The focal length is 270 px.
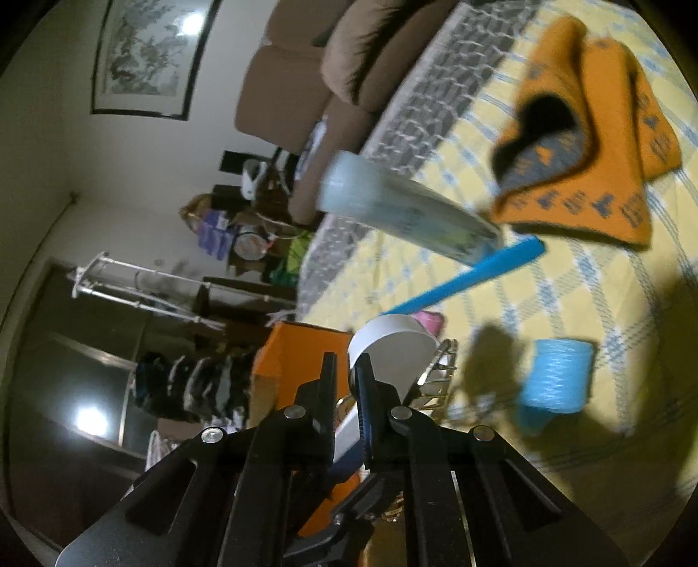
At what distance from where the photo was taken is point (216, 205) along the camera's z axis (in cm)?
167.5

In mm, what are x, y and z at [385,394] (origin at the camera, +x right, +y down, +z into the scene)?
(17, 41, 99)

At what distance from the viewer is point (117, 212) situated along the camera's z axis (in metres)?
1.668

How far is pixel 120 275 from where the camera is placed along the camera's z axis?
1.413 metres

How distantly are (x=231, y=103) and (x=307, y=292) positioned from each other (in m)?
1.524

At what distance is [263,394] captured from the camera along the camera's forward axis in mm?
459

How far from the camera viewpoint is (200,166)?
5.355 ft

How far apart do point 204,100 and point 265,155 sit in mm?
617

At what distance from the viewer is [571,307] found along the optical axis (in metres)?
0.102

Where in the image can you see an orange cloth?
[589,144]

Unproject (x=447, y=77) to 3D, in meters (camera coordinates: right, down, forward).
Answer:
(0.130, -0.261, 0.235)

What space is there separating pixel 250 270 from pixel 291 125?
1.100 m

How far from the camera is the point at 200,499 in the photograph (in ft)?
0.136

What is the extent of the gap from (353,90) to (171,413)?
156.8 centimetres

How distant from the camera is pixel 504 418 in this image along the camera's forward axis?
0.124 m

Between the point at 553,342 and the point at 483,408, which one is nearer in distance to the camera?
the point at 553,342

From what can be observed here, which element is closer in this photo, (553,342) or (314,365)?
(553,342)
